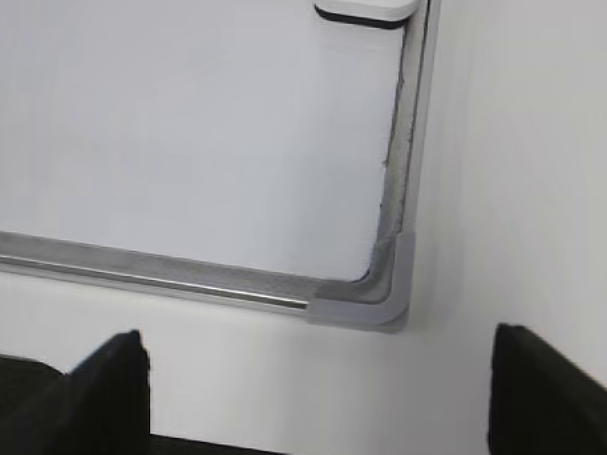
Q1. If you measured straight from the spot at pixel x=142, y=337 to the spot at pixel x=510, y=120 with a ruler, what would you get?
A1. 21.6 centimeters

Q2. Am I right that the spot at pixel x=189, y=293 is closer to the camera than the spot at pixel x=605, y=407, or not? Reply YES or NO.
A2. NO

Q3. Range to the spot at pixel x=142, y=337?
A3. 30.6 centimeters

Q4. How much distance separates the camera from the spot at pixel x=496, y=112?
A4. 34.3 centimeters

